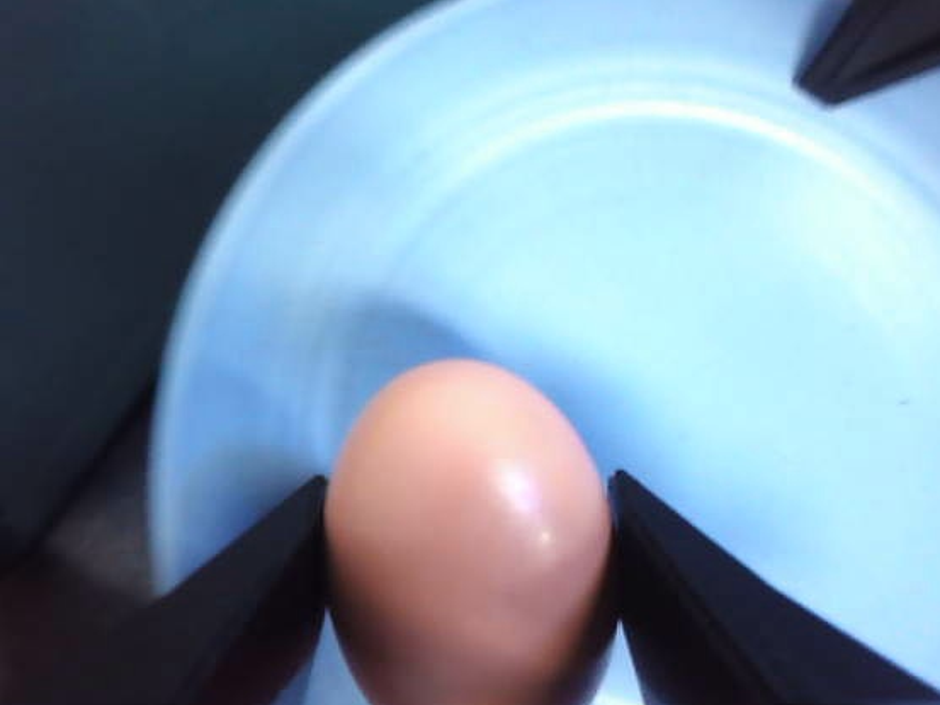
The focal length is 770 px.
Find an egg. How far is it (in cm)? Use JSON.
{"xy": [470, 520], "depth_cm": 9.9}
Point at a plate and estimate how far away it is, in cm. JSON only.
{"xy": [571, 180], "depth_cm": 18.3}
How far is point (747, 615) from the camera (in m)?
0.08
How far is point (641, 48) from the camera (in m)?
0.18
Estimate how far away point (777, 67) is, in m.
0.18
